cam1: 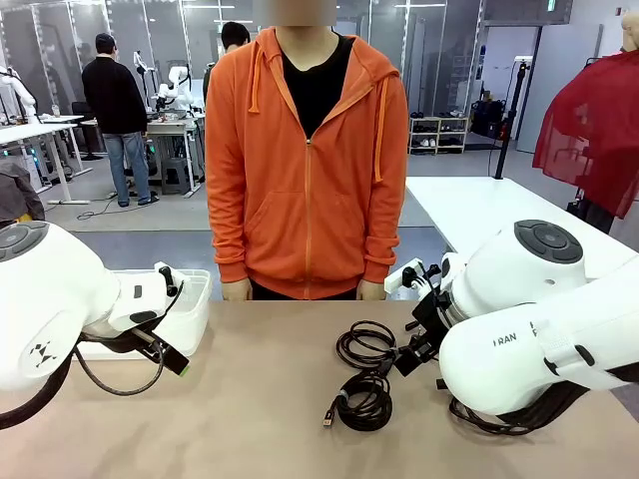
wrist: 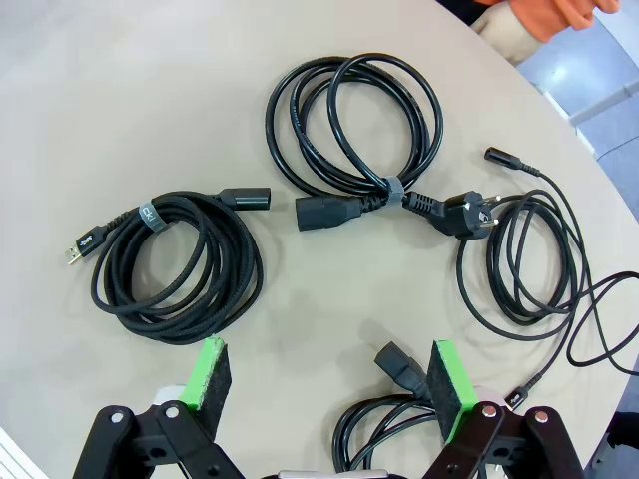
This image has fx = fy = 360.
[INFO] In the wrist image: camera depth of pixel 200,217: 216 mm
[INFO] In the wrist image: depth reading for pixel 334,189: 272 mm
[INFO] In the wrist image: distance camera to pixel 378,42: 296 mm
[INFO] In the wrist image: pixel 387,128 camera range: 285 mm
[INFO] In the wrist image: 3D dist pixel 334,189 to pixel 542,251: 206 mm
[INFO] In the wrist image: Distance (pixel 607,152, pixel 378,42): 1867 mm
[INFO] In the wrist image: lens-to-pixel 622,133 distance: 1476 mm
